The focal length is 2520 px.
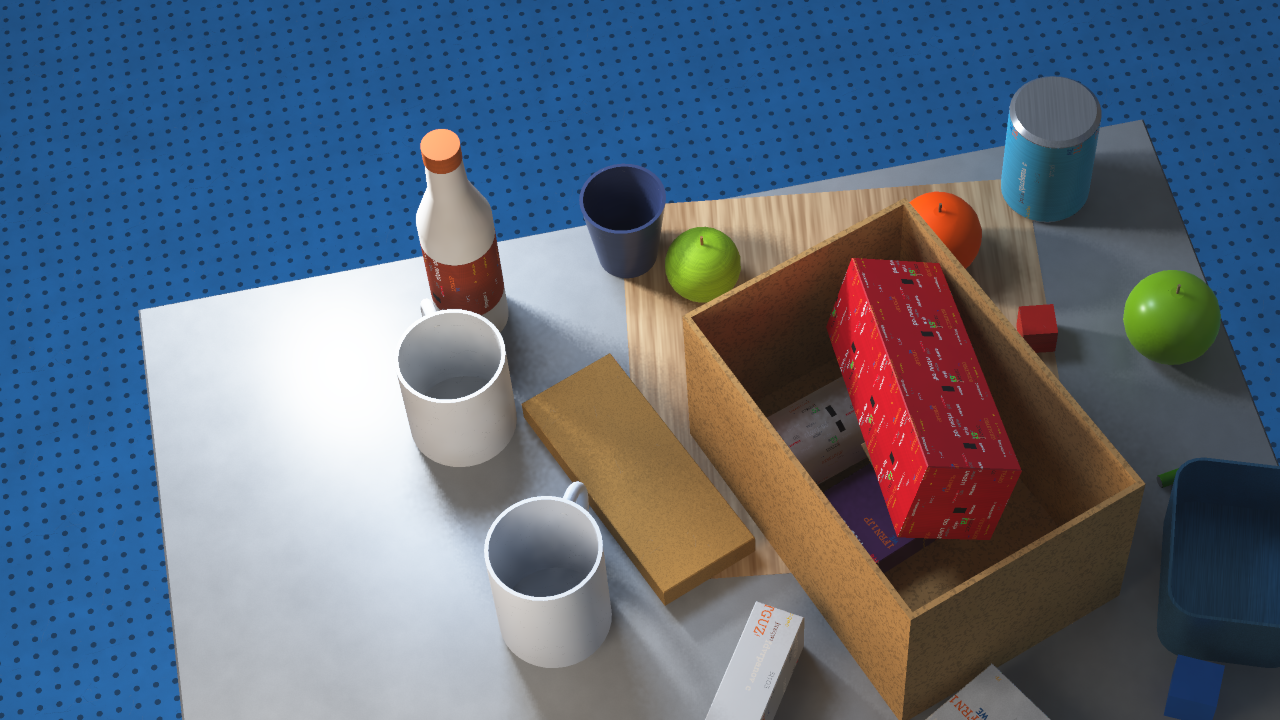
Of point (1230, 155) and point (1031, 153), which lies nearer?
point (1031, 153)

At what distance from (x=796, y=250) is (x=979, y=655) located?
0.419 m

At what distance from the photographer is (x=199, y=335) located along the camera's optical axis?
2100mm

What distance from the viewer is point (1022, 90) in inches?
80.94

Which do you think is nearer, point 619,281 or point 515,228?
point 619,281

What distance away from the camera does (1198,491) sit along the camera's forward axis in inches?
76.79

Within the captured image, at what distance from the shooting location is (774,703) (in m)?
1.867

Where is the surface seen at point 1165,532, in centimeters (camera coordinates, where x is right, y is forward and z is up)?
(40.2, 193.0, -13.2)

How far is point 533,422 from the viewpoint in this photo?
201.8 centimetres

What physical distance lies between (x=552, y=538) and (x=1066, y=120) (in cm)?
53.9

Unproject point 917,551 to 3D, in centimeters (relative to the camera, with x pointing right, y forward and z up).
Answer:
(21.4, 195.0, -14.8)

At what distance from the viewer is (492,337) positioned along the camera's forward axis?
198.5 centimetres

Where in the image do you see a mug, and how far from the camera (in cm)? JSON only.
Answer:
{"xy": [456, 370], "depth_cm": 205.2}

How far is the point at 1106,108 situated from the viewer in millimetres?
3122

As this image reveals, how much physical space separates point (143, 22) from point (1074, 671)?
181.8 centimetres

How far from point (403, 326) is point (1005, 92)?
1.272 m

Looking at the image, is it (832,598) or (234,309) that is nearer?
(832,598)

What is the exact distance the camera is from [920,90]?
315.2 cm
